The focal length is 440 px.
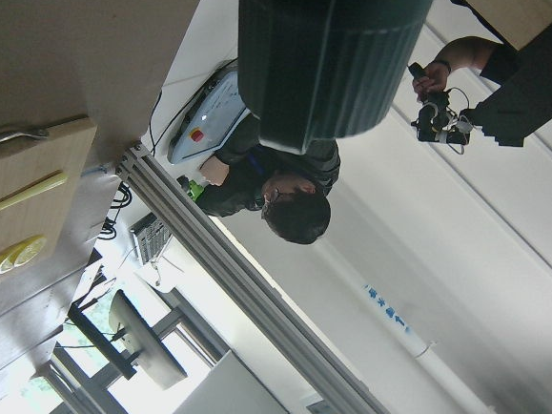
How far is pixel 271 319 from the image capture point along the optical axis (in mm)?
622

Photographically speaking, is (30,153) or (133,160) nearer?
(30,153)

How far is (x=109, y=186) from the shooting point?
746mm

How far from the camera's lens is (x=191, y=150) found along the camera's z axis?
1.119 m

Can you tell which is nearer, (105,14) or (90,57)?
(105,14)

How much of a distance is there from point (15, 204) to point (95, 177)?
0.150 metres

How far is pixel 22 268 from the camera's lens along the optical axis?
28.45 inches

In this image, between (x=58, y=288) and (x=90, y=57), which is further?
(x=58, y=288)

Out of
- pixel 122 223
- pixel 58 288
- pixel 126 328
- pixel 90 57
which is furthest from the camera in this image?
pixel 126 328

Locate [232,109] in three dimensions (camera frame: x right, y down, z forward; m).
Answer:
(-0.109, -0.243, 1.109)

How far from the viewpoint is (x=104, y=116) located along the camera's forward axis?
56.6 cm

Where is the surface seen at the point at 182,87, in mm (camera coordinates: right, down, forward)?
(-187, -240, 894)

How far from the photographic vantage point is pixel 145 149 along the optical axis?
68.6cm

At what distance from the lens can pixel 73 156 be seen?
1.825ft

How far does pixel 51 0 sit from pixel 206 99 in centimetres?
59.9

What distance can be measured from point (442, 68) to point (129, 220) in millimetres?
1007

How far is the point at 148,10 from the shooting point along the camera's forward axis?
464mm

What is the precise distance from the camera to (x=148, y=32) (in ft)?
1.618

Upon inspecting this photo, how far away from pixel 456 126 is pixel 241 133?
23.44 inches

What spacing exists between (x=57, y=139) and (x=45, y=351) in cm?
111.1

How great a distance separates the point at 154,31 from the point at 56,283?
666mm

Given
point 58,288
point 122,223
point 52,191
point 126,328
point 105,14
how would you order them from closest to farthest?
point 105,14, point 52,191, point 58,288, point 122,223, point 126,328

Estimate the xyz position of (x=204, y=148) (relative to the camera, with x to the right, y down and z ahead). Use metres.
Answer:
(-0.190, -0.156, 1.187)
